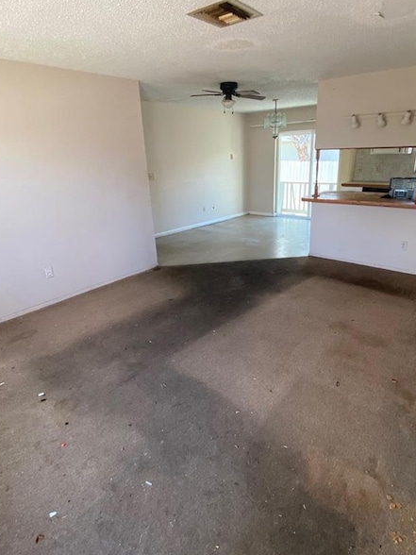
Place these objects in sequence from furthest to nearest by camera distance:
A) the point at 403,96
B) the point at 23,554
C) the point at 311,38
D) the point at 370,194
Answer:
1. the point at 370,194
2. the point at 403,96
3. the point at 311,38
4. the point at 23,554

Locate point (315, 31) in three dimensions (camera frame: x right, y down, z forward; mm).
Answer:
(802, -1831, 2240)

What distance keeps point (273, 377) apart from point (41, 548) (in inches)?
57.6

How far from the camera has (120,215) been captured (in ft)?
13.4

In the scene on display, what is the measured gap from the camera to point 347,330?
2.79 metres

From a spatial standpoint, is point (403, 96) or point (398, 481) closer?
point (398, 481)

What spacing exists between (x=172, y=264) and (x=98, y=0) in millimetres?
3310

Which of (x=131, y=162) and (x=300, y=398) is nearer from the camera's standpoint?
(x=300, y=398)

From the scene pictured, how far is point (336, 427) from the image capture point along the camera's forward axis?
6.10ft

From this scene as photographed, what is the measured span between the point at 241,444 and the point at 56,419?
1.12 m

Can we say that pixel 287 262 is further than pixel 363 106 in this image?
Yes

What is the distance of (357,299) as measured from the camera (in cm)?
335

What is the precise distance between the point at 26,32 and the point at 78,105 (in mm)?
1168

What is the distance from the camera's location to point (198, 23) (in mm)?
2090

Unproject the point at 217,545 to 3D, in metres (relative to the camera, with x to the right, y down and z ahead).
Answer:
(0.05, 1.05, 1.37)

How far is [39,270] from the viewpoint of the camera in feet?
11.5

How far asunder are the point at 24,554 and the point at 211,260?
3.78 metres

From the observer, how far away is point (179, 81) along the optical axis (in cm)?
391

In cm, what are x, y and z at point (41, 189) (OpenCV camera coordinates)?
(-166, -91, 334)

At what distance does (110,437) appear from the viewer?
1.92 m

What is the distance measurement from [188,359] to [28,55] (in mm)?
2890

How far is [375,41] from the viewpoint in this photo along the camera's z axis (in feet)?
7.97

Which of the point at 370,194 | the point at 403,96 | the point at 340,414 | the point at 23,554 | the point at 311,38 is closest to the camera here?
the point at 23,554
